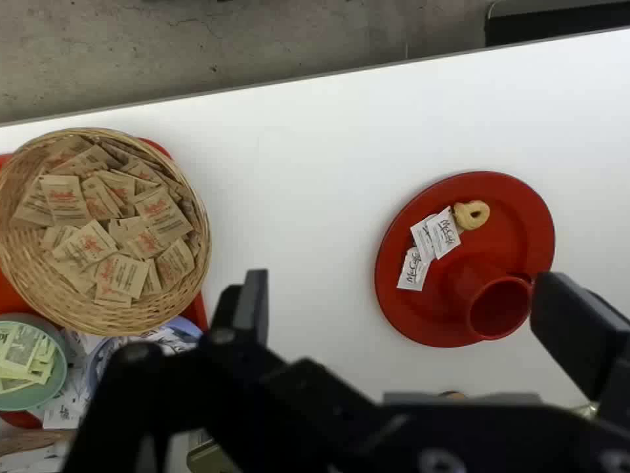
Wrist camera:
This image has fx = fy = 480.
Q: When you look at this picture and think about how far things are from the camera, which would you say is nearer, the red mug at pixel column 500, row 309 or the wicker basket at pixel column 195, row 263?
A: The wicker basket.
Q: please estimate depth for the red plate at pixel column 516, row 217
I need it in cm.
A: 66.1 cm.
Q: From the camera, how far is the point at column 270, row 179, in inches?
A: 22.9 in.
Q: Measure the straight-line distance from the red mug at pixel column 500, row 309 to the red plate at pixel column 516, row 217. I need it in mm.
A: 127 mm.
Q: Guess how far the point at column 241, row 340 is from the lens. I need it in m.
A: 0.115 m.
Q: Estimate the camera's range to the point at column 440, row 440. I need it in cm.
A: 7.9 cm.
